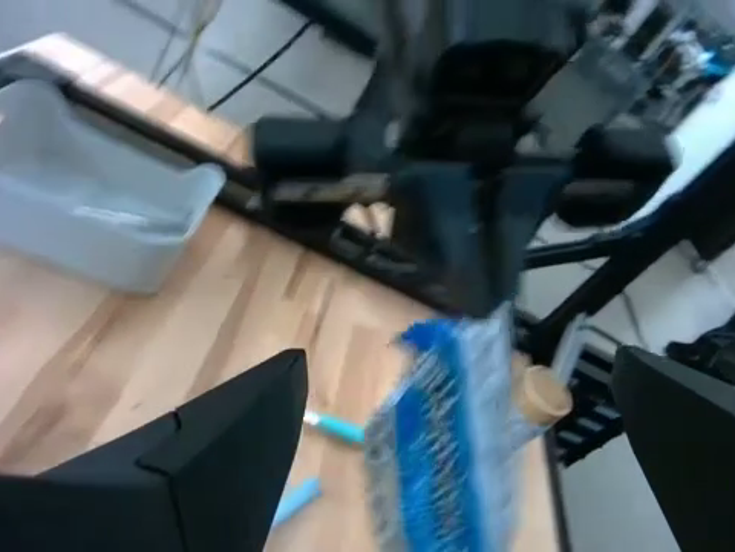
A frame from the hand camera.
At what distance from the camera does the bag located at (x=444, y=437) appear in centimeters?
15.3cm
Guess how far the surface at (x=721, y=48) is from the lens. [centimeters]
384.3cm
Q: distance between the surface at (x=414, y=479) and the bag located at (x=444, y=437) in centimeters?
1.7cm
